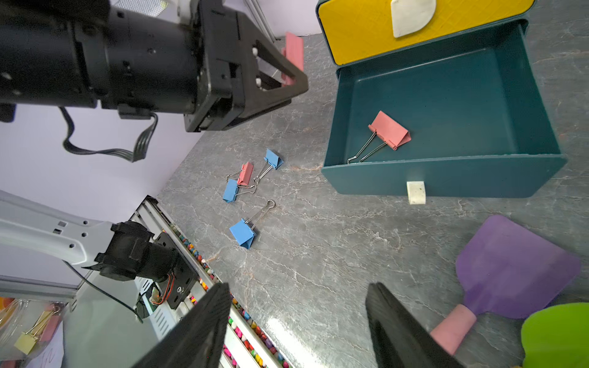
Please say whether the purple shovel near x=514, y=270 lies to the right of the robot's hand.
yes
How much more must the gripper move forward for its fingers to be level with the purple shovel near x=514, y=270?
8.9 centimeters
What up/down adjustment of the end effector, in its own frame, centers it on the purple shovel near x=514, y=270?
8.5 centimeters down
